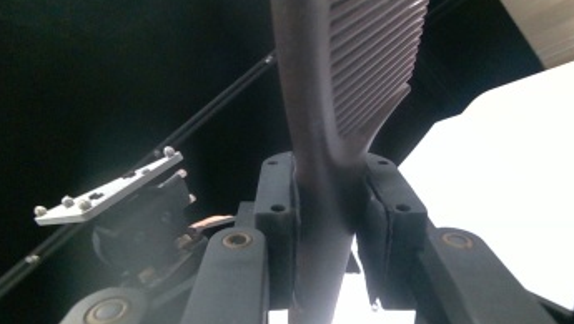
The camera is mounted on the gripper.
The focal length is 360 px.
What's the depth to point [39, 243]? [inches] 42.6 inches
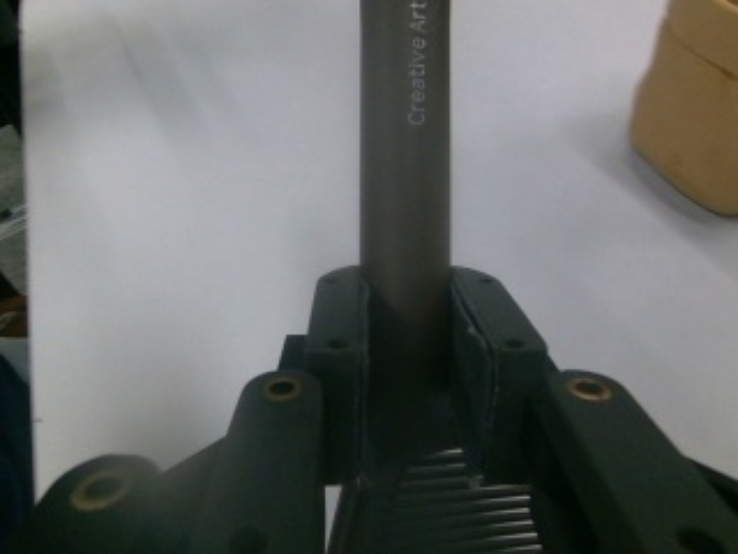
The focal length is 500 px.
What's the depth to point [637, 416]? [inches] 2.5 inches
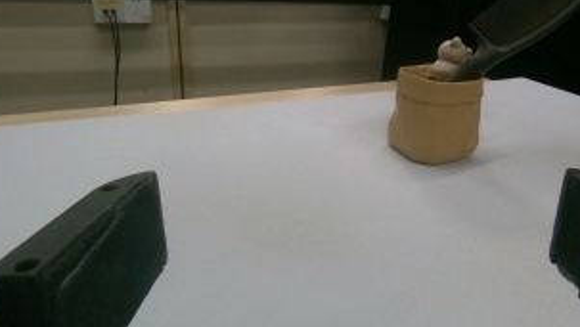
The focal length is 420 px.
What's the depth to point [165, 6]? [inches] 54.9 inches
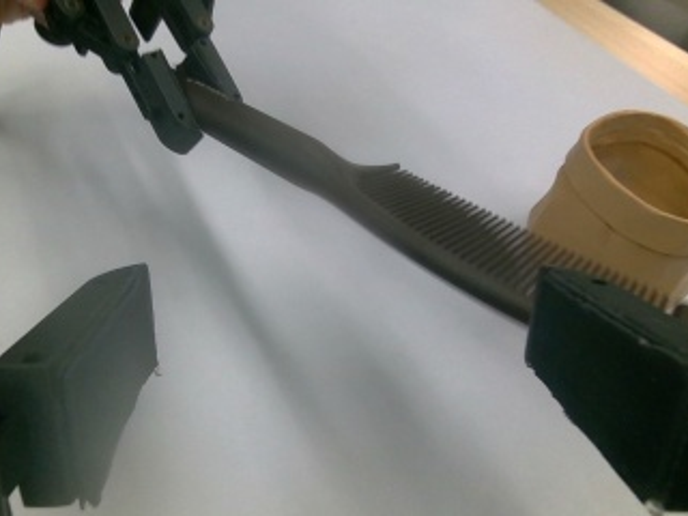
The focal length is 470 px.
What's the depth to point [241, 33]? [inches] 16.0 inches
